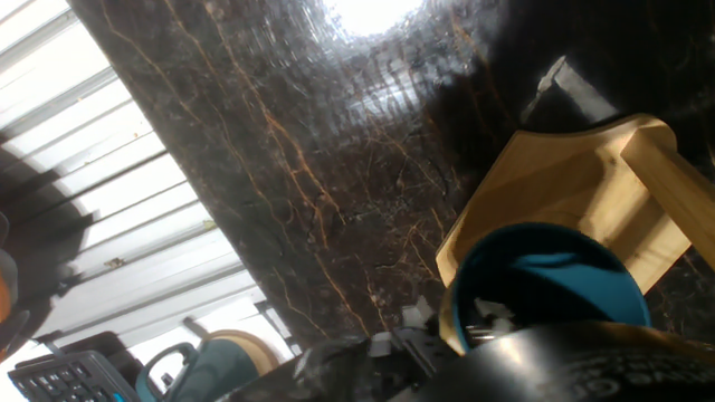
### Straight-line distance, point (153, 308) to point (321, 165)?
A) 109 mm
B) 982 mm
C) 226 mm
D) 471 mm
C) 226 mm

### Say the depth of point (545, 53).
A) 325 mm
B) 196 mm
A) 325 mm

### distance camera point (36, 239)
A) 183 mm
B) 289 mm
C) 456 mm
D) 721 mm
C) 456 mm

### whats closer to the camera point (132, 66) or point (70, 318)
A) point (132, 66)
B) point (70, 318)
A) point (132, 66)

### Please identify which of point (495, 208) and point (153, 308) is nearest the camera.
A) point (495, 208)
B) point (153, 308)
A) point (495, 208)

